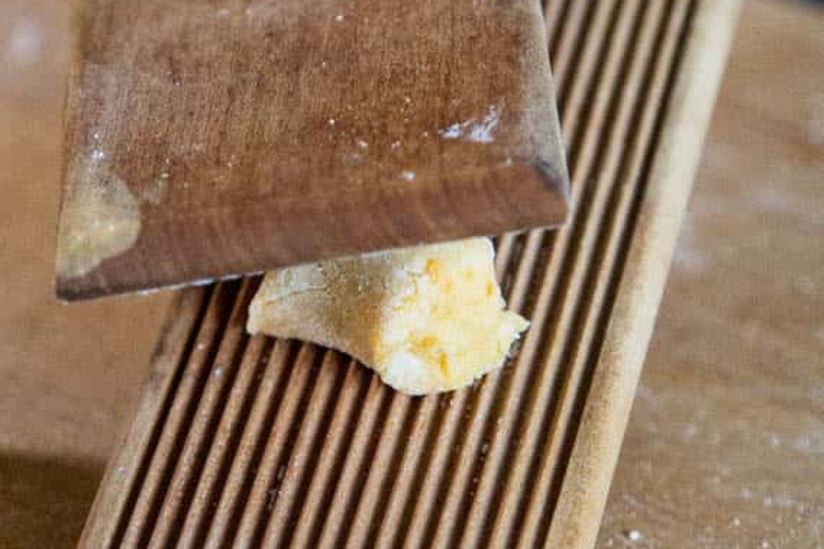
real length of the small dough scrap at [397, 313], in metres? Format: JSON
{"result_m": 0.034}
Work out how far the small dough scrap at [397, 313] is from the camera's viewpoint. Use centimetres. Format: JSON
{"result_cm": 28.7}
